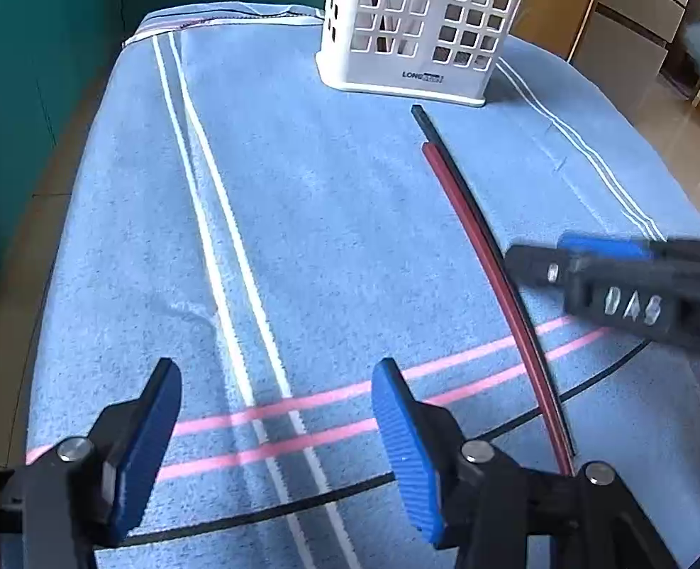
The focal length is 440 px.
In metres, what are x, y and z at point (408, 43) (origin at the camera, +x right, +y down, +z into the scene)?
(0.048, -0.170, 0.277)

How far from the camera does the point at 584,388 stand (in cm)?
18.6

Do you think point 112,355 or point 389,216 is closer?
point 112,355

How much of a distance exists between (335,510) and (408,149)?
21.5cm

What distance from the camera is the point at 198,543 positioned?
115 mm

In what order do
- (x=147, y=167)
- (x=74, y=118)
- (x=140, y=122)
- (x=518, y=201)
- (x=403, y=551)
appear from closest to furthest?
(x=403, y=551), (x=147, y=167), (x=140, y=122), (x=518, y=201), (x=74, y=118)

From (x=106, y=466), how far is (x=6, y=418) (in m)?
0.66

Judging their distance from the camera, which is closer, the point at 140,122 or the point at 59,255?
the point at 59,255

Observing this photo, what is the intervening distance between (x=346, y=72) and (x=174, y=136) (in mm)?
136

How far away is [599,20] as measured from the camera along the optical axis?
51.82 inches

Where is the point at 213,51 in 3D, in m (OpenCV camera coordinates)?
(-0.102, -0.182, 0.293)

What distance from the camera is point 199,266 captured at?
0.18 m

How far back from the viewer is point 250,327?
168mm

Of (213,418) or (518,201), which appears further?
(518,201)

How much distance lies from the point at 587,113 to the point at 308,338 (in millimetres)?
398

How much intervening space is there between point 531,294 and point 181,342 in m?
0.17

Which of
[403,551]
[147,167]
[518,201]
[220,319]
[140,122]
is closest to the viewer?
[403,551]

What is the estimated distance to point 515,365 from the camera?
185 mm

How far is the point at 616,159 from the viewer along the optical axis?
1.123ft

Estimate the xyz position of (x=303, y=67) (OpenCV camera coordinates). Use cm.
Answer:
(-3.2, -16.8, 30.8)

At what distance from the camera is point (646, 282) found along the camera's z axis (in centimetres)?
14.6

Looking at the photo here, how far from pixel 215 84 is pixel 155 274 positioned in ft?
0.55

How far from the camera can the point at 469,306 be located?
0.20 m
